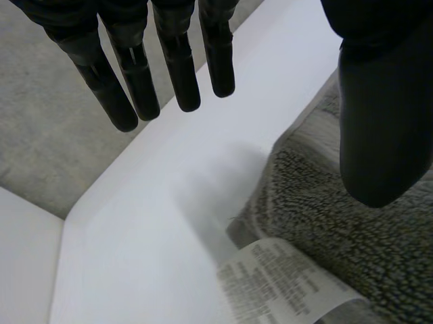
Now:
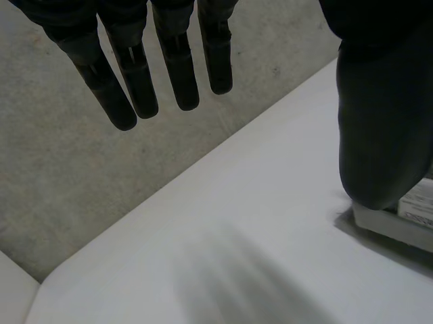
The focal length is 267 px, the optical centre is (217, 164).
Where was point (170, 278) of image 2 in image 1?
[206, 175]
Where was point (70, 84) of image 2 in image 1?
out of view
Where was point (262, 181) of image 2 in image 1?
[292, 56]
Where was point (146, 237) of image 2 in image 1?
[165, 149]
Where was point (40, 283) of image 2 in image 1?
[63, 219]
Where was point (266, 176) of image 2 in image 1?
[296, 49]
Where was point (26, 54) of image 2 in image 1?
out of view
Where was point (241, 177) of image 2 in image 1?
[263, 61]
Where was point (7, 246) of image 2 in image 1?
[18, 187]
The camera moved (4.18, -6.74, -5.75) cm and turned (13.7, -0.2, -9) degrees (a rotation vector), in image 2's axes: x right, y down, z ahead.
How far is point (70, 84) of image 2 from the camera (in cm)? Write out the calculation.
In image 1: out of view, so can't triangulate
Estimated depth ~ 55.7 cm
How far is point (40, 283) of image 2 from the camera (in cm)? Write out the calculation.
In image 1: (63, 219)
Lens distortion: small
With the camera's turn undone = (63, 219) rotated by (-13.7, 0.2, 9) degrees = (41, 262)
Shift in y = 262 - 283 = -21 px
Pixels from centre = 262 - 164 = 98 px
Depth = (focal length * move down - pixels from centre * move ahead) / shift = (267 * (-6.74) - 98 * (-5.75)) / (-21) = (-1799.58 - (-563.5)) / (-21) = -1236.08 / (-21) = 58.9 cm
